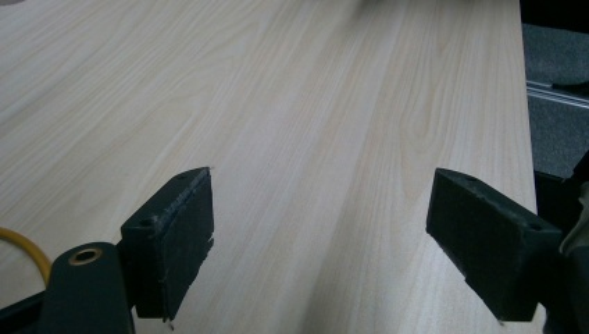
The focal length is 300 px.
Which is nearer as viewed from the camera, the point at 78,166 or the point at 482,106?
the point at 78,166

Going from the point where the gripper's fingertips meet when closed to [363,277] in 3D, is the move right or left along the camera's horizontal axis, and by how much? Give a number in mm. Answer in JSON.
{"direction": "right", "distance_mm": 25}

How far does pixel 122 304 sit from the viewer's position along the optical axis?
0.05 metres

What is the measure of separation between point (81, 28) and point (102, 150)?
0.17m

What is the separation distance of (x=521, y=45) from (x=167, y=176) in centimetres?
31.2

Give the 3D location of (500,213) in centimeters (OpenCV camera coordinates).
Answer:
(4.9, 1.1, 7.1)

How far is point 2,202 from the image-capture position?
0.594ft

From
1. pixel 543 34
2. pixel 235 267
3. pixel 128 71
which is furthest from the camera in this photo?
pixel 543 34

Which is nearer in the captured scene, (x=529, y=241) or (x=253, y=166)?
(x=529, y=241)

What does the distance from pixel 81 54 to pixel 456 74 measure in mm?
321

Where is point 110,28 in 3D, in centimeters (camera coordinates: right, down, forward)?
(-17.7, -13.3, 28.8)

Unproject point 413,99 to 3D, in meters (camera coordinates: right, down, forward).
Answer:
(0.090, -0.051, 0.227)

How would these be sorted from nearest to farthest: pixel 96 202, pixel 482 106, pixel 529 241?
pixel 529 241 < pixel 96 202 < pixel 482 106

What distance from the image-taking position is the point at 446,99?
0.23m

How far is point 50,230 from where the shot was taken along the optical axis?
0.558 feet

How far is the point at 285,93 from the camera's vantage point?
9.14 inches

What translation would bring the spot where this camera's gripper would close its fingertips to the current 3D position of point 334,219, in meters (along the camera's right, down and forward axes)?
(0.013, 0.022, 0.059)

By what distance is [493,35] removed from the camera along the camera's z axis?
0.27 meters

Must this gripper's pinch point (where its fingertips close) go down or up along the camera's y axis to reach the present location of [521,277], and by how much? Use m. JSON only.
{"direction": "down", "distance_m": 0.017}

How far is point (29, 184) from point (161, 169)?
0.268 ft

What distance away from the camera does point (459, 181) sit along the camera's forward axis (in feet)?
0.28

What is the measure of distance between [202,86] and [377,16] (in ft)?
0.60

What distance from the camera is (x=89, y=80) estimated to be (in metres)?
0.24

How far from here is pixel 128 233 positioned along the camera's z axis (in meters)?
0.07

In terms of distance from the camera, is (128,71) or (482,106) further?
(128,71)

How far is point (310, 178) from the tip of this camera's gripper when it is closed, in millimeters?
75

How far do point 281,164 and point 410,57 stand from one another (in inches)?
6.06
